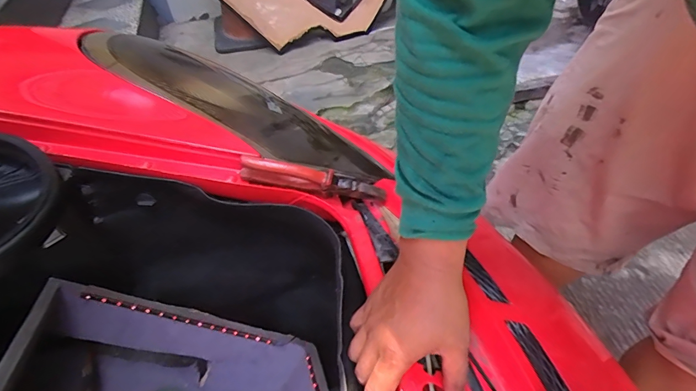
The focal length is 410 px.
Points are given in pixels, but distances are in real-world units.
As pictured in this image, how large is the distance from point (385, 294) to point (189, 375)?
1.469 feet

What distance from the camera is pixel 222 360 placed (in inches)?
26.47

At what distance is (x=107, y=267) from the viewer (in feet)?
1.95

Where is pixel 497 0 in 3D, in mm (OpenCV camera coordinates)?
(107, -140, 292)

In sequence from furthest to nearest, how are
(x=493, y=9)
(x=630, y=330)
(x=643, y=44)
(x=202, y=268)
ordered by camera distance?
1. (x=630, y=330)
2. (x=202, y=268)
3. (x=643, y=44)
4. (x=493, y=9)

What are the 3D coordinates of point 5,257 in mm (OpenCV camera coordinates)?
(-331, 60, 397)

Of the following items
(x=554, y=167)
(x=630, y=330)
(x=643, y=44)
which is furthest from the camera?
(x=630, y=330)

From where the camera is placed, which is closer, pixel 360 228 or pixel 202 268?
pixel 360 228

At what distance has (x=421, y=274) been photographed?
38.3 cm

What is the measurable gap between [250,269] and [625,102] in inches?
22.21

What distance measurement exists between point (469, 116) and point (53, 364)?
2.017 ft

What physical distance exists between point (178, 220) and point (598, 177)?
1.880 ft

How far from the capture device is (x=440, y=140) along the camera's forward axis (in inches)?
13.46

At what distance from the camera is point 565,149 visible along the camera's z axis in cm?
55.8

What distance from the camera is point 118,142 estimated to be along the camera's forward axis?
0.54m

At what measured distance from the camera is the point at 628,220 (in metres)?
0.55

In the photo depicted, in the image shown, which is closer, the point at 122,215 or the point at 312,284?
the point at 122,215

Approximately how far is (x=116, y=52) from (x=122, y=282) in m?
0.34

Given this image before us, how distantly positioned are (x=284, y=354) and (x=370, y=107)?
1.07m

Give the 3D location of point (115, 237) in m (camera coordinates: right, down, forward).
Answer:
(-0.335, 0.060, 0.593)

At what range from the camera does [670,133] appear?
43.5 cm

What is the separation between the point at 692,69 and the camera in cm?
40.2

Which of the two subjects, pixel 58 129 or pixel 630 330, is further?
pixel 630 330
